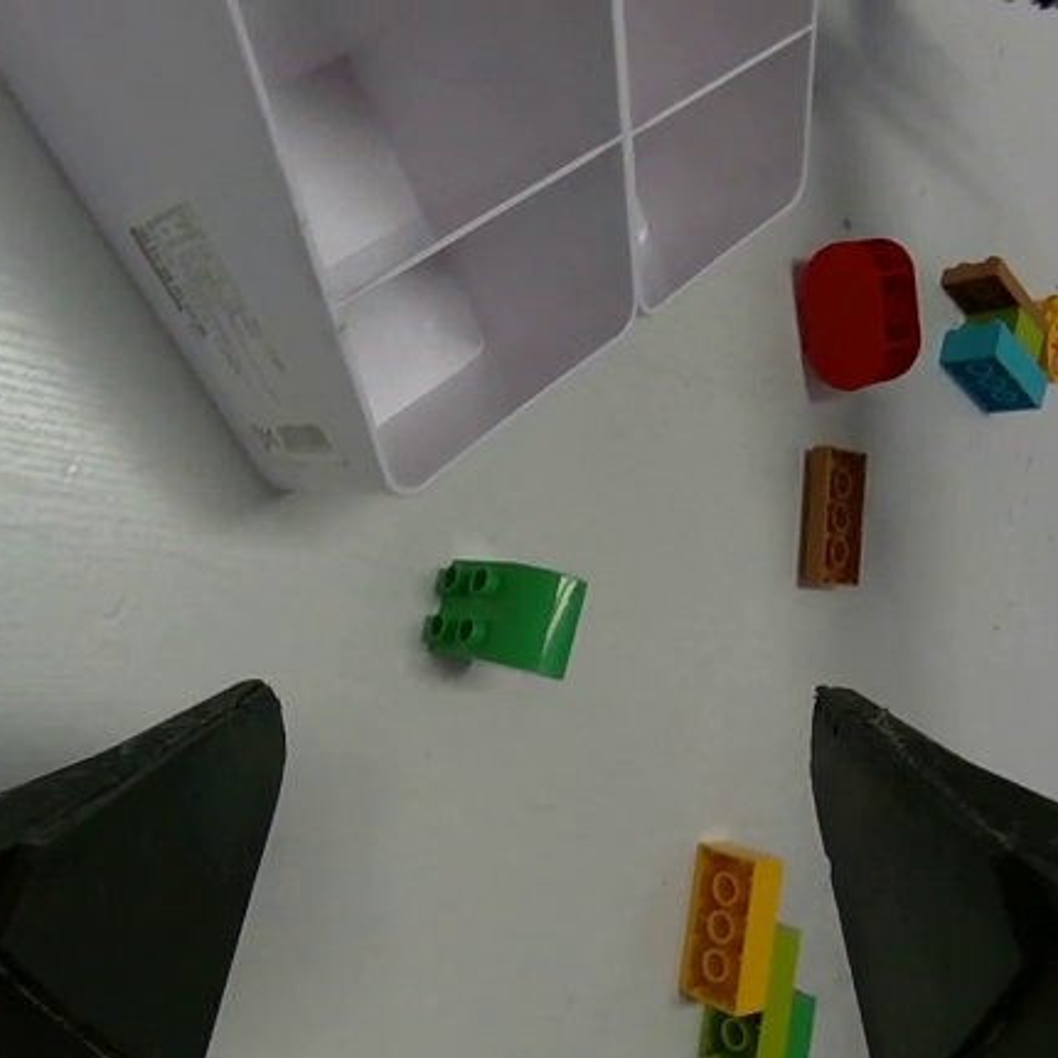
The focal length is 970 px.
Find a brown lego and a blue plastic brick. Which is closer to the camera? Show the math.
Brown lego: pixel (832, 473), depth ≈ 44.4 cm
Blue plastic brick: pixel (985, 357), depth ≈ 50.6 cm
Depths: 44.4 < 50.6
Closer to the camera: brown lego
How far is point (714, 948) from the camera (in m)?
0.403
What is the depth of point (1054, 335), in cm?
54.8
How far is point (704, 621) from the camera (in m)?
0.407
